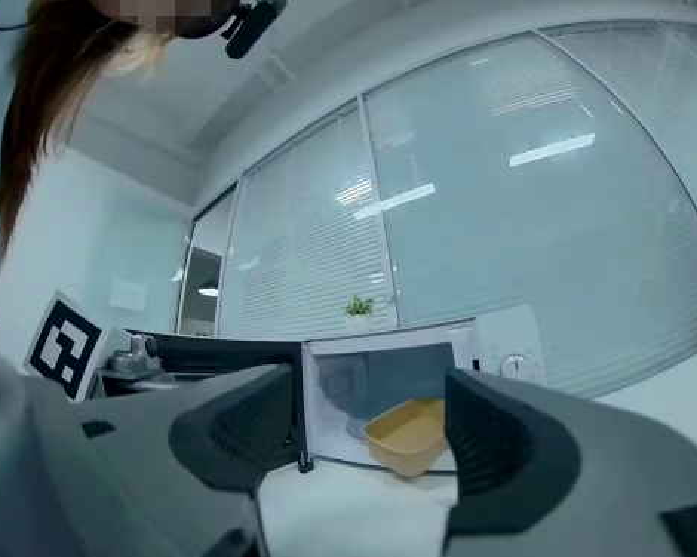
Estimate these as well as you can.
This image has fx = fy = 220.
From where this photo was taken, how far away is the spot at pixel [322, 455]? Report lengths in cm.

37.4 cm

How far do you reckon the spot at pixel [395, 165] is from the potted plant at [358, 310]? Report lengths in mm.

647 mm

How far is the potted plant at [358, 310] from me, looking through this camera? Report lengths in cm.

48.4 cm

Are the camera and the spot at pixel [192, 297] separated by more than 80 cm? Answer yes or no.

yes

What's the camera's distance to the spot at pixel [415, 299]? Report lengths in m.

0.666 m

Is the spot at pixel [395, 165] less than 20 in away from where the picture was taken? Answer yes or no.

no

